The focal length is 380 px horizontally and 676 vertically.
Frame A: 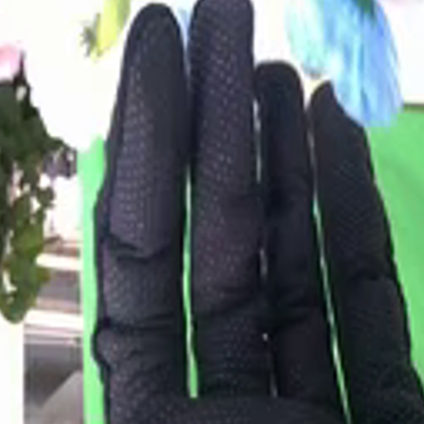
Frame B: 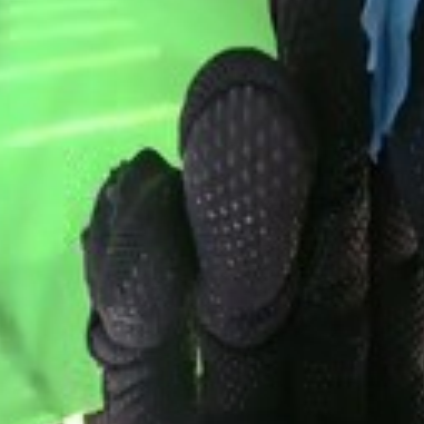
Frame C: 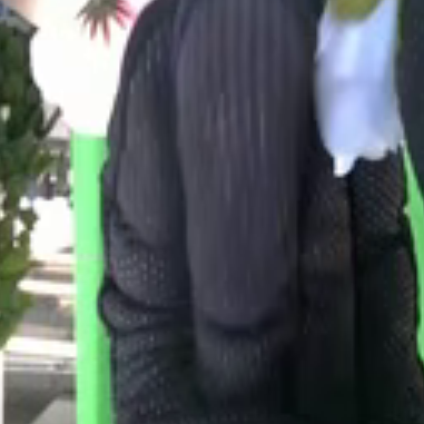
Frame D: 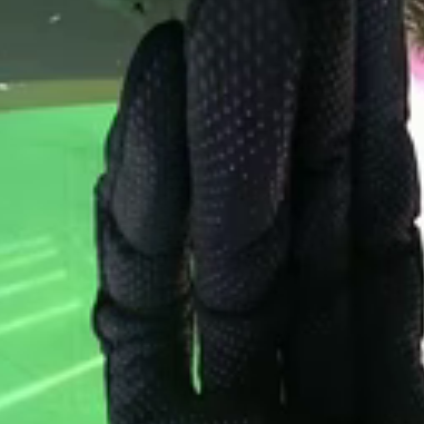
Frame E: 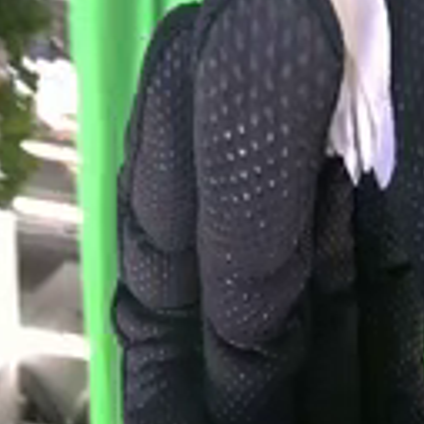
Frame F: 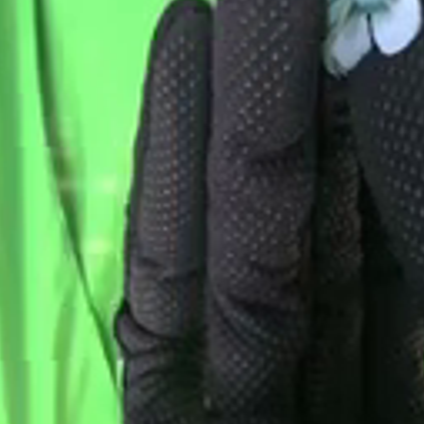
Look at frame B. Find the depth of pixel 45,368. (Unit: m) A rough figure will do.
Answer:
Roughly 1.3 metres.
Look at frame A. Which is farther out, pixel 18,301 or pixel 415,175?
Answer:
Pixel 18,301 is deeper.
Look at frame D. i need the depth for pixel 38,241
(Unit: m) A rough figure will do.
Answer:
Estimated at 1.1 metres.
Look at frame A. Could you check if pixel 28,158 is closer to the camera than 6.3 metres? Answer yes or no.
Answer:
yes
